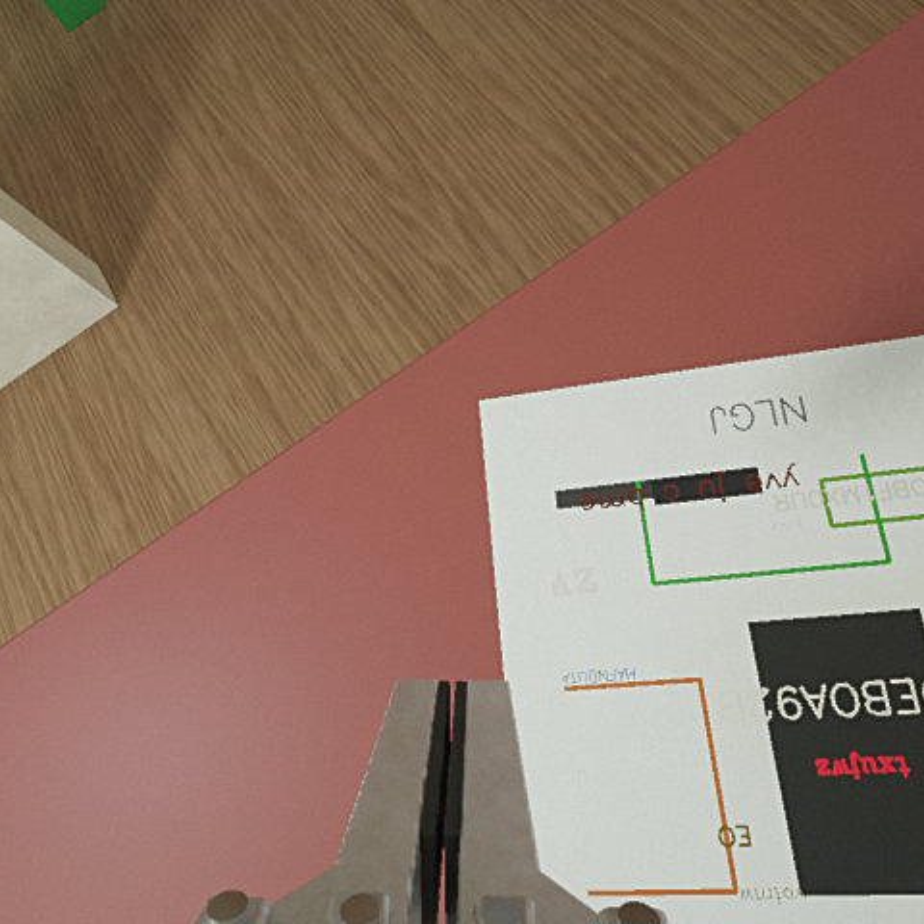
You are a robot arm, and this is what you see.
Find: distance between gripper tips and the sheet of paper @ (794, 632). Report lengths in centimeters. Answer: 11.1
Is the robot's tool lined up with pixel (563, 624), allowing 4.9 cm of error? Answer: Yep.
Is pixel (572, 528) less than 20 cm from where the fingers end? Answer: Yep.
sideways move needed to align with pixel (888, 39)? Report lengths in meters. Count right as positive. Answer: 0.144
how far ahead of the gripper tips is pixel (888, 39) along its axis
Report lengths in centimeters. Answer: 13.7
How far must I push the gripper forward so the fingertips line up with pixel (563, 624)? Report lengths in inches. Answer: 2.8
